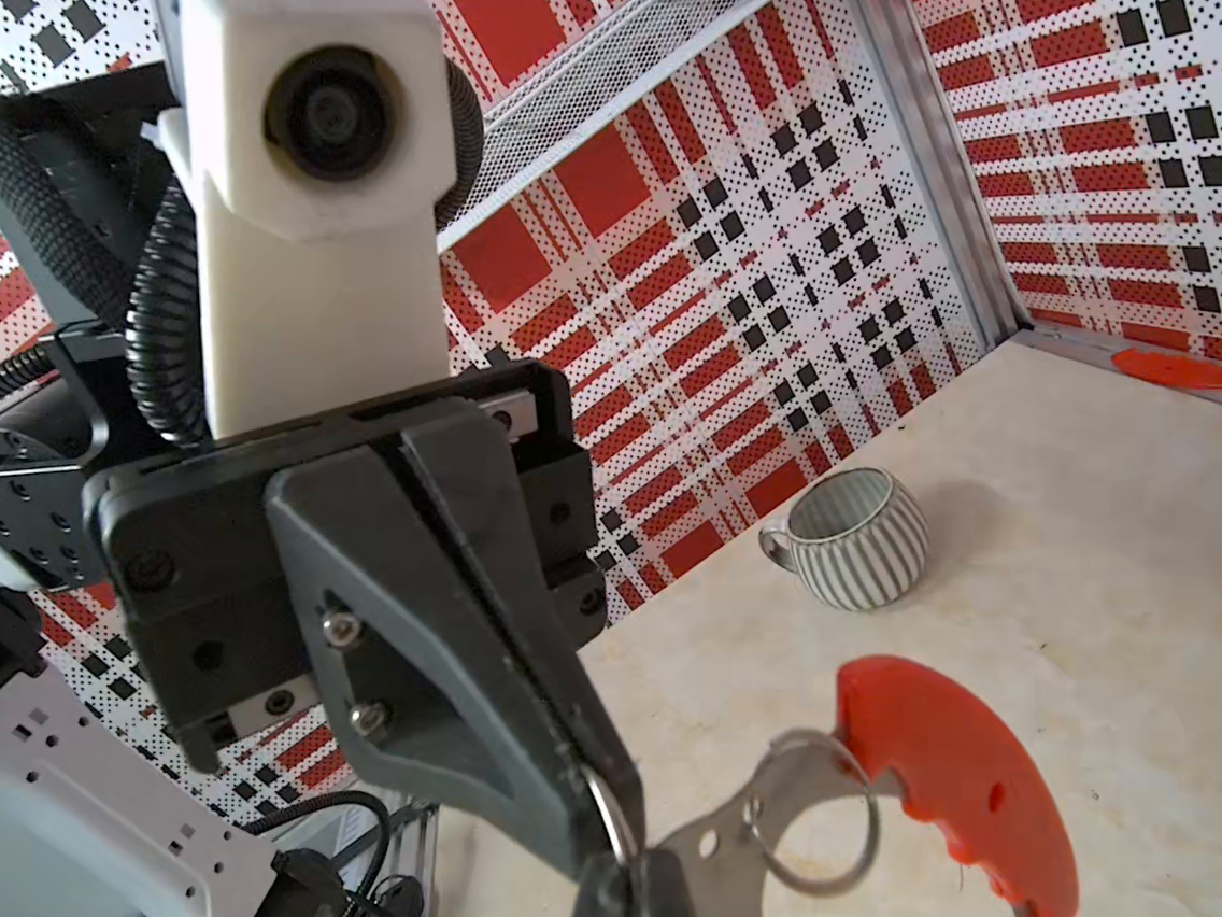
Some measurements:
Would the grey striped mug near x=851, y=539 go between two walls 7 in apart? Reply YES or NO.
YES
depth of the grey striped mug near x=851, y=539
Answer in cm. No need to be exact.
51 cm
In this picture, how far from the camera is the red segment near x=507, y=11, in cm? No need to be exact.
61 cm
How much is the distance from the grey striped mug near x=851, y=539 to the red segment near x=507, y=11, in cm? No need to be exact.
50 cm
